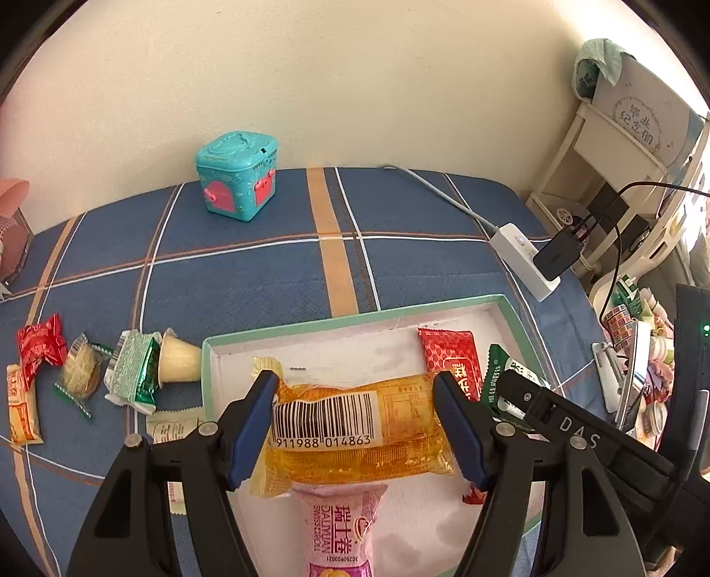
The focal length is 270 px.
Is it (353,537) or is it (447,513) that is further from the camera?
(447,513)

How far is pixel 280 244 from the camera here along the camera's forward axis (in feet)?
0.908

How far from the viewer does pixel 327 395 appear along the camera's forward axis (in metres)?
0.112

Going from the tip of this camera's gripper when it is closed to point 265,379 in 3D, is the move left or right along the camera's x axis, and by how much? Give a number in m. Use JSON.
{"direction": "left", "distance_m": 0.037}

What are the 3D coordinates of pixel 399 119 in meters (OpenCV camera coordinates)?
(0.067, -0.276, 0.334)

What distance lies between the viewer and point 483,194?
1.395 feet

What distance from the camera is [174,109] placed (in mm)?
227

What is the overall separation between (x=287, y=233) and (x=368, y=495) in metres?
0.261

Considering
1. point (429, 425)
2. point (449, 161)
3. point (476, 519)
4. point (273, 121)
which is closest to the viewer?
point (429, 425)

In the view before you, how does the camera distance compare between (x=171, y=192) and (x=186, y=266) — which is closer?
(x=186, y=266)

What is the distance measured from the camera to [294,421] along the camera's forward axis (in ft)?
0.348

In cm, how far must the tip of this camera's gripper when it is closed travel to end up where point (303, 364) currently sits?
9.7

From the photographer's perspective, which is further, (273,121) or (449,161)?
(449,161)

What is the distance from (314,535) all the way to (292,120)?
435mm

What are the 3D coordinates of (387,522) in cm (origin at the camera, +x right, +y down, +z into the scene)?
(2.6, 16.7, 15.9)

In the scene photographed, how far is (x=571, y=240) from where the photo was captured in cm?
24.6

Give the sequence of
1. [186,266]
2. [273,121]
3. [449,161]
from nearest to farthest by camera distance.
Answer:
1. [186,266]
2. [273,121]
3. [449,161]

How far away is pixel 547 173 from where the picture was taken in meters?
0.432

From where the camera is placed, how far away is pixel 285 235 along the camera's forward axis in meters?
0.285

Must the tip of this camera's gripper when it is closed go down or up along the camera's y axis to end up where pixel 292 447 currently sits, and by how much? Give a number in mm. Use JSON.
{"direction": "down", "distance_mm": 26}

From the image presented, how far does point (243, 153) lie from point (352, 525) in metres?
0.331

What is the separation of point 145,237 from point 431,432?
1.162ft

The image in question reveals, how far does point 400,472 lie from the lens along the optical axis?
11.1 cm

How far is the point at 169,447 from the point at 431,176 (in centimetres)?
48.2

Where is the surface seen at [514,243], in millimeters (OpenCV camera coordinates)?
(218, -84, 319)

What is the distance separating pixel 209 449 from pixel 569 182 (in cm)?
80.1

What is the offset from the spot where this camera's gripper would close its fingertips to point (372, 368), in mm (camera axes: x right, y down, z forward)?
(16, 19, 95)
